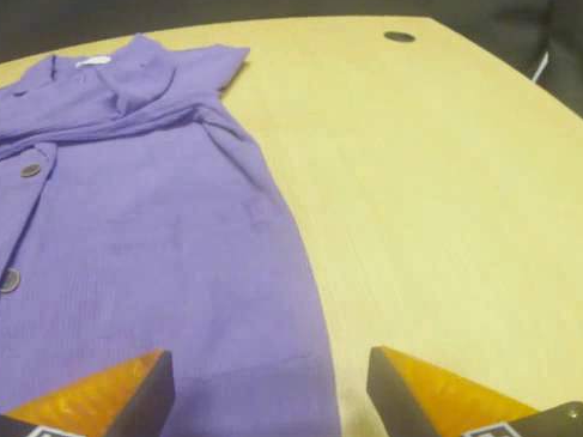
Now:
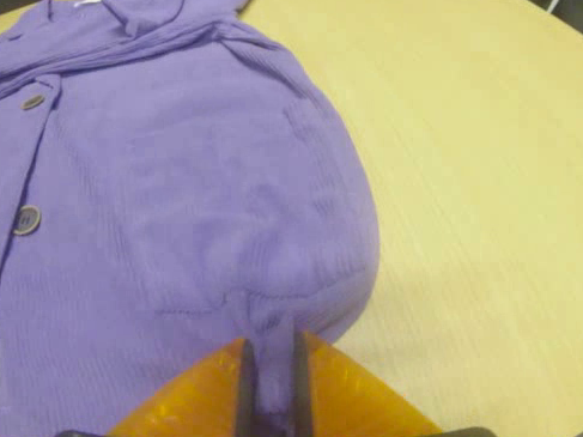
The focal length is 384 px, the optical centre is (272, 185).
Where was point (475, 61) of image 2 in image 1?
[441, 143]
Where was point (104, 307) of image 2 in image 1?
[77, 364]
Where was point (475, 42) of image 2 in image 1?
[446, 121]
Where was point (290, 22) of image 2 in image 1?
[270, 96]
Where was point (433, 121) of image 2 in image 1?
[384, 211]
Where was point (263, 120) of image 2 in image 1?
[225, 209]
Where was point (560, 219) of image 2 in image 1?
[496, 308]
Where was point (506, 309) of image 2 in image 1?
hidden
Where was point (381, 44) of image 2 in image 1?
[350, 127]
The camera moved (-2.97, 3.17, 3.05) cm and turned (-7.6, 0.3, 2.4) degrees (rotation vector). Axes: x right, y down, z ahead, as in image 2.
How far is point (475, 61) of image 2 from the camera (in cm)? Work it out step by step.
Same point in image 1: (441, 143)
Lens distortion: too large to triangulate
Estimated depth: about 29.6 cm
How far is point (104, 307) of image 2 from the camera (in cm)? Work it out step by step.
Same point in image 1: (77, 364)
Lens distortion: too large to triangulate
Estimated depth: about 16.2 cm
